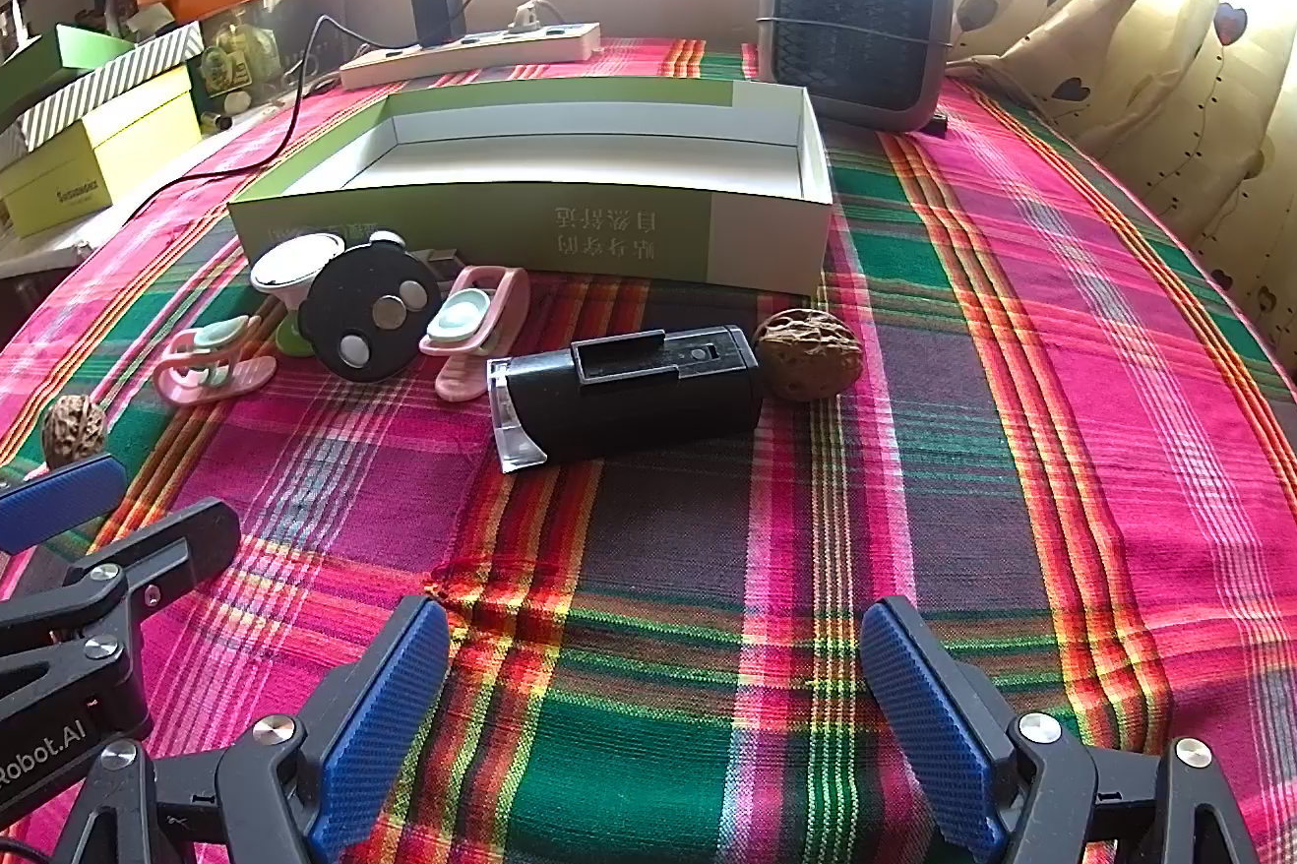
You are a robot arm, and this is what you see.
> A robot computes the horizontal offset from the black round gadget to the black cylinder @ (635, 396) in image pixels, with x increasing rightward. Is that offset negative or positive?
positive
> Would the camera flash's light be weaker by the time it reached the black round gadget than at the power strip?
no
> Which direction, left or right, is a sideways-moving arm going if it passes over the black cylinder @ (635, 396) before the black round gadget?
left
> With +z pointing forward from the camera, does the black round gadget have the lesser z coordinate compared with the power strip?
yes
